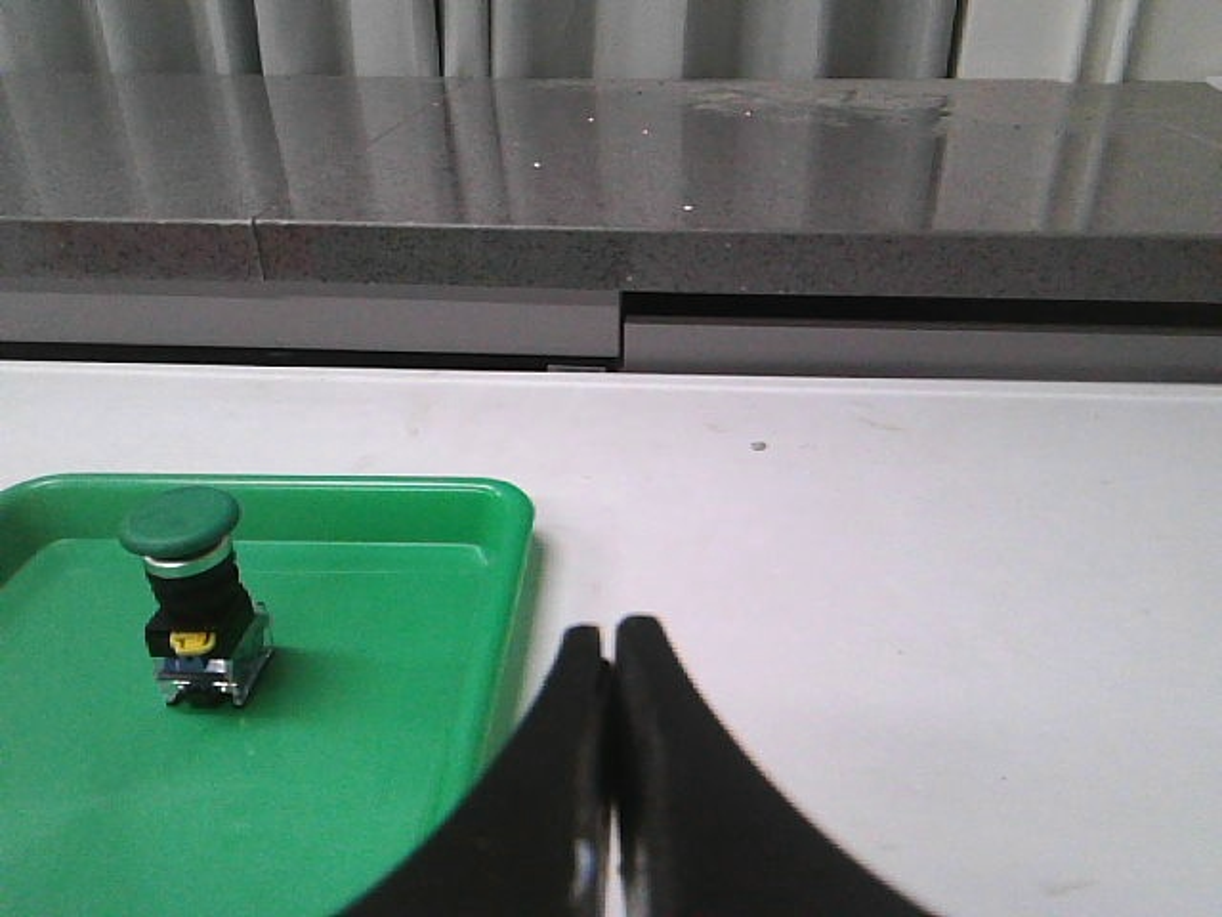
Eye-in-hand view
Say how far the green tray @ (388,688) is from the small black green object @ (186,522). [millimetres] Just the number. 98
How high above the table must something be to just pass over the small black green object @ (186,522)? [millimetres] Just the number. 78
